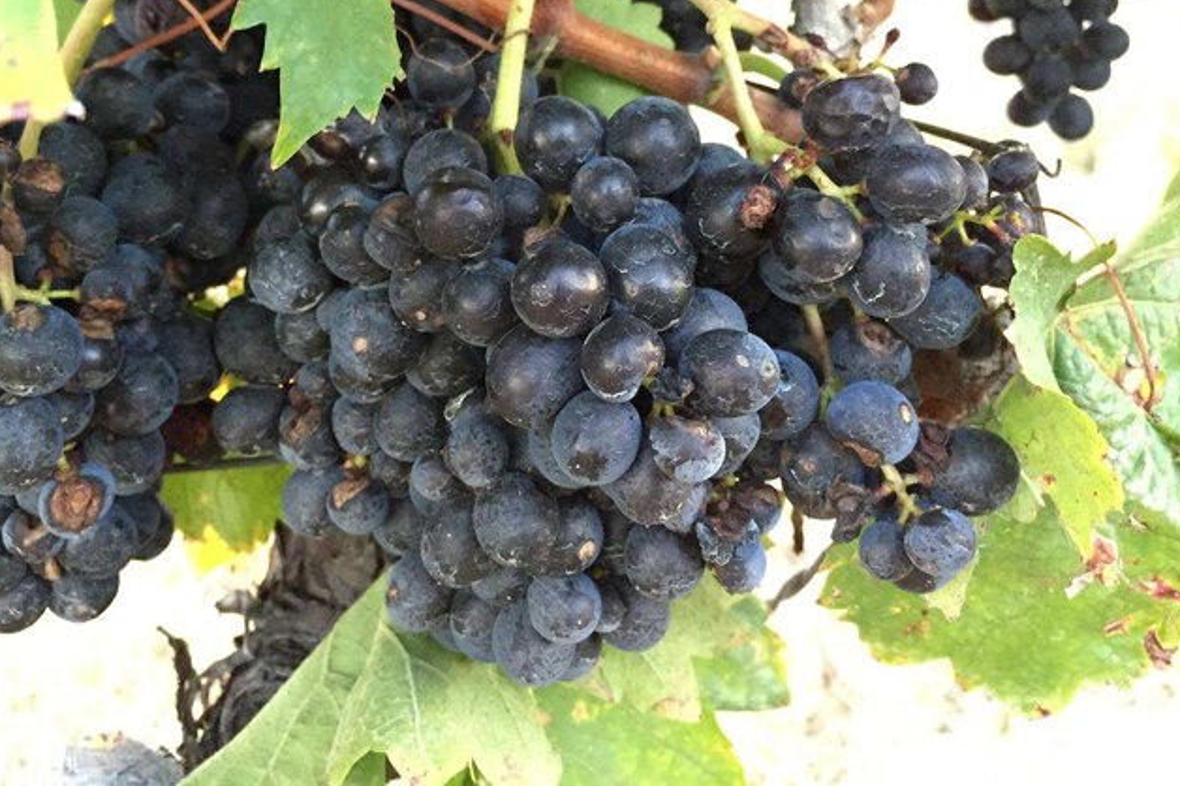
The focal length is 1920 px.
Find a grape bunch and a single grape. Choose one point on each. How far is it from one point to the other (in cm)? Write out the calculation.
Grape bunch: pixel (619, 354), depth ≈ 28.9 cm
Single grape: pixel (729, 373), depth ≈ 29.0 cm
Offset across the image ≈ 1.7 cm
Depth offset = 29.0 − 28.9 = 0.1 cm
Straight-line distance = √(offset across the image² + depth offset²) = √(1.7² + 0.1²) = 1.7 cm
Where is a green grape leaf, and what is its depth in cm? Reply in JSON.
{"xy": [1055, 610], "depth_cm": 39.4}
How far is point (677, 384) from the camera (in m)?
0.295
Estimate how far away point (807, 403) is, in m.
0.310
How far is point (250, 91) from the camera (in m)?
0.379
